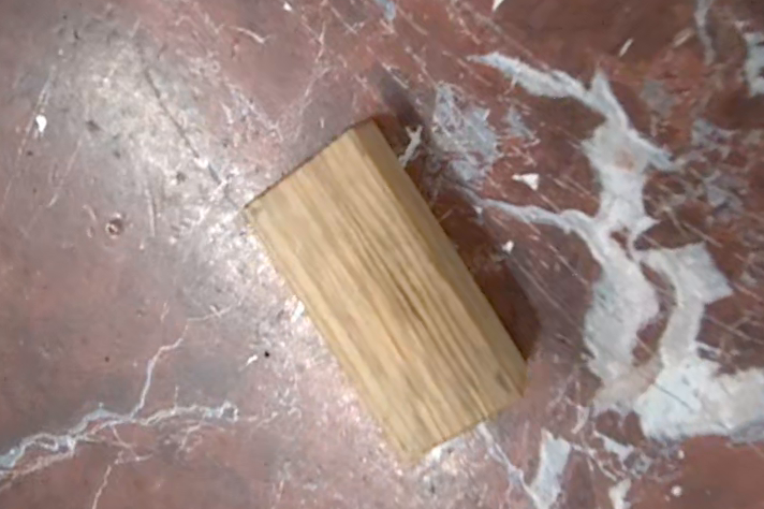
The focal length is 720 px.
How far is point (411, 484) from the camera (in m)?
0.17
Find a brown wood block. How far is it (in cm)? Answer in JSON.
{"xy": [348, 231], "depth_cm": 14.3}
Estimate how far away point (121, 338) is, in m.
0.18
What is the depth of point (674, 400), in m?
0.15
